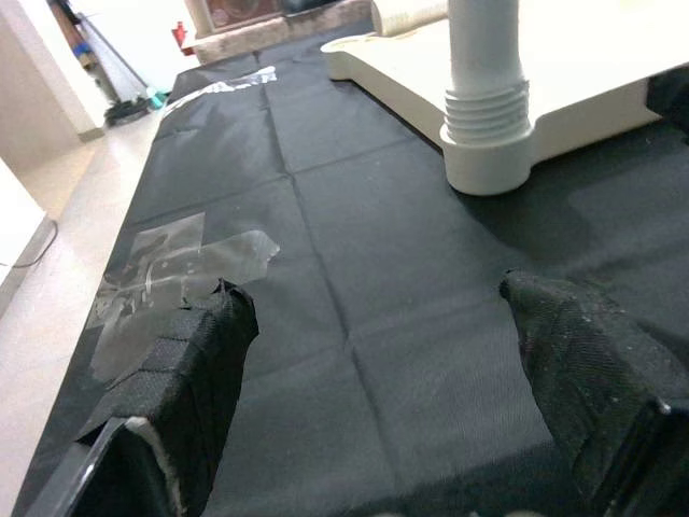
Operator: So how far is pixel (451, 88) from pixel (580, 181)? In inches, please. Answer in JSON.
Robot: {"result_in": 4}
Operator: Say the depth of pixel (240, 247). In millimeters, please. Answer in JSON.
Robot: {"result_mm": 305}
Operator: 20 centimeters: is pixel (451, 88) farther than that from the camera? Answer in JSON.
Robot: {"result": true}
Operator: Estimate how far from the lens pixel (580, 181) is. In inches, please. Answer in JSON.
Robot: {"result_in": 11}
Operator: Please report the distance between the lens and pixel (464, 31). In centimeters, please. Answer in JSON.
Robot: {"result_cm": 24}
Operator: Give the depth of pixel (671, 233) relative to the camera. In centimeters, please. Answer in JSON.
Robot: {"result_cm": 22}
